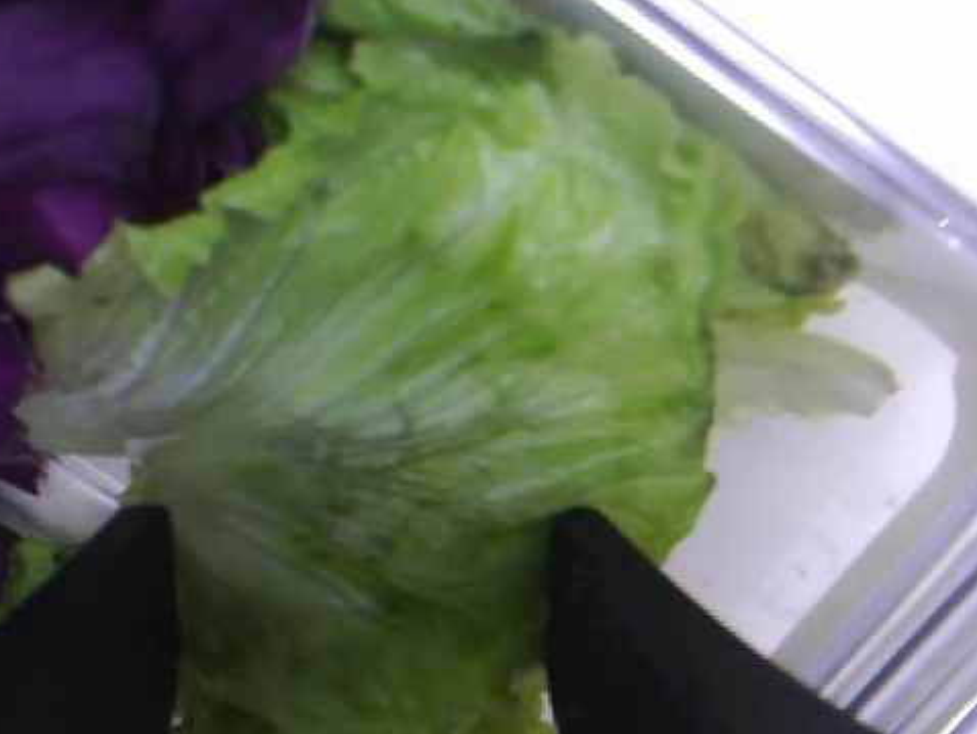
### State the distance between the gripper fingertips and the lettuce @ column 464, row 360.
3.0 centimetres in a straight line.

